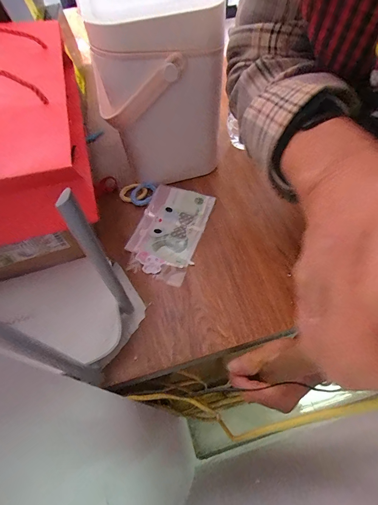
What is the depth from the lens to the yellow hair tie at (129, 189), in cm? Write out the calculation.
Opposite edges: (120, 198), (147, 189)
Real span across the view ≈ 4.6 cm
Span in pixels = sqrt((147 - 120)^2 + (198 - 189)^2) = 28 px
Focal length ≈ 280 px
Distance = focal length * real span / span in pixels = 280 * 4.6 / 28 = 46.0 cm
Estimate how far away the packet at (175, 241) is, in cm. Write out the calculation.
Opposite edges: (192, 191), (157, 279)
Real span across the view ≈ 13.8 cm
Span in pixels = sqrt((192 - 157)^2 + (279 - 191)^2) = 95 px
Distance = focal length * real span / span in pixels = 280 * 13.8 / 95 = 40.7 cm
